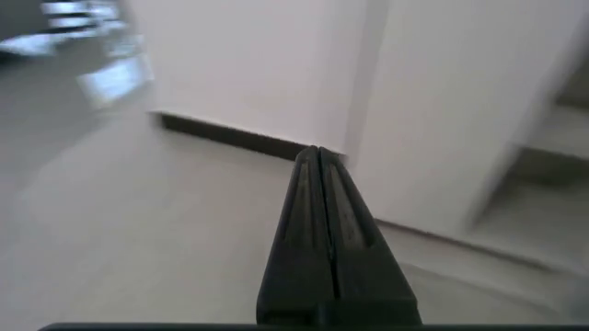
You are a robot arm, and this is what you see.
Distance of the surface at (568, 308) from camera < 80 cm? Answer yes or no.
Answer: Yes.
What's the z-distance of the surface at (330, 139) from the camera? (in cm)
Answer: 69.5 cm.
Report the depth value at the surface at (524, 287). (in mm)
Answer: 521 mm.
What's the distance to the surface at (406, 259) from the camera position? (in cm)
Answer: 57.4 cm.
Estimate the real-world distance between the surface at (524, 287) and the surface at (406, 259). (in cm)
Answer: 19.9 cm.
